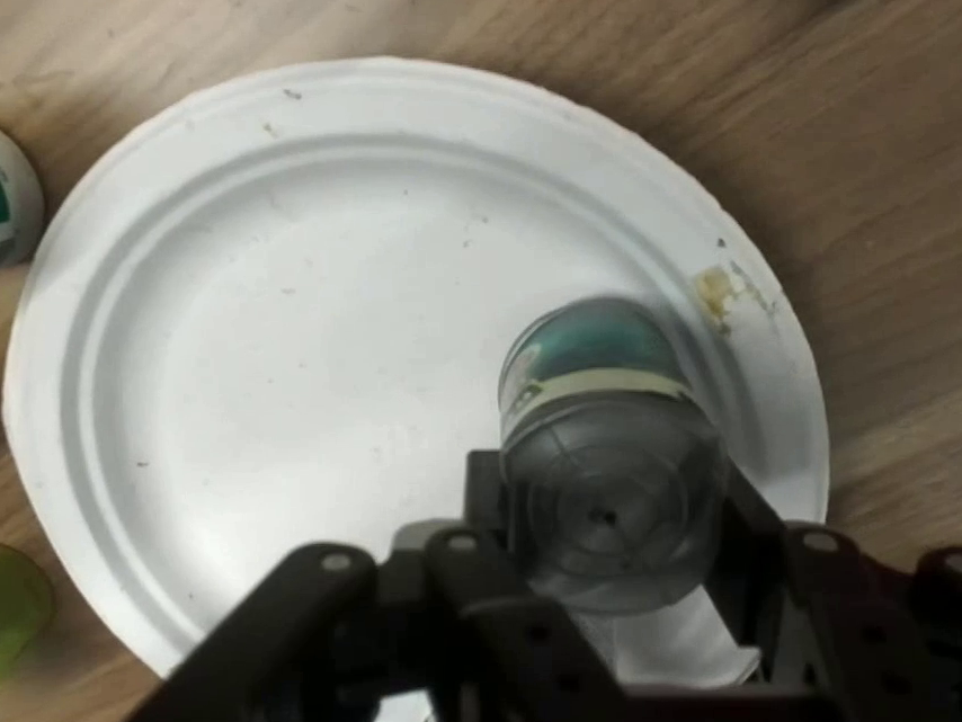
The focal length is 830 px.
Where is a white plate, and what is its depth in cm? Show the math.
Pixel: (315, 242)
Edge pixels: (5, 422), (754, 247)
Size in the image = √((754 - 5)² + (422 - 247)²) = 769 px
Physical size ≈ 20.2 cm
Distance from the camera = focal length × physical size / size in the image = 830 × 20.2 / 769 = 21.8 cm
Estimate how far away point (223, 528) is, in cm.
25.7
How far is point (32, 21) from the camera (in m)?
0.207
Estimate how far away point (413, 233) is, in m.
0.208
